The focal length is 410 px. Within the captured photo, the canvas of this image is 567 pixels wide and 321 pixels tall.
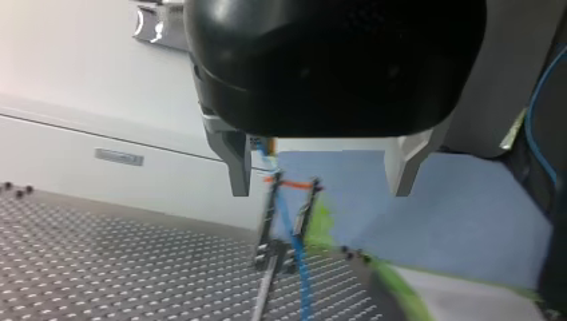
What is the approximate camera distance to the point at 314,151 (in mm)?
1117

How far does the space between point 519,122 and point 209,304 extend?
3.469 feet

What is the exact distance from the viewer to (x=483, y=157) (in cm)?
117.4

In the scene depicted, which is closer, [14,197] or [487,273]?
[14,197]

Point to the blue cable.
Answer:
(294, 241)

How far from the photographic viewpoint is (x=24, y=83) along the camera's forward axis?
1225mm

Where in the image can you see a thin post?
(270,266)

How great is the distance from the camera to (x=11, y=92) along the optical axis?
1225mm

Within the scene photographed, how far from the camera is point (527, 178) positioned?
1.061m

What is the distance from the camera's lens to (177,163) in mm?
1085

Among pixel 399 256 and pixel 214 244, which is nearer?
pixel 214 244

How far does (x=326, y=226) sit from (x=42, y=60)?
1044 millimetres

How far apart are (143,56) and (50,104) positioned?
0.311 meters

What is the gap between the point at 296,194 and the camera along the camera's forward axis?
0.979 meters

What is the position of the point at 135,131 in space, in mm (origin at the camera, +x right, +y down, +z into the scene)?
(-437, -119, 1169)

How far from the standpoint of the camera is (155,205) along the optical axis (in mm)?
1098

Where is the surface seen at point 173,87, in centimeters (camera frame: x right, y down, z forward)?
(-36.2, -27.0, 128.2)

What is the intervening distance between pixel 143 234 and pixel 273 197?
34.9 centimetres

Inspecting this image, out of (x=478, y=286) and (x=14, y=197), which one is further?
(x=478, y=286)
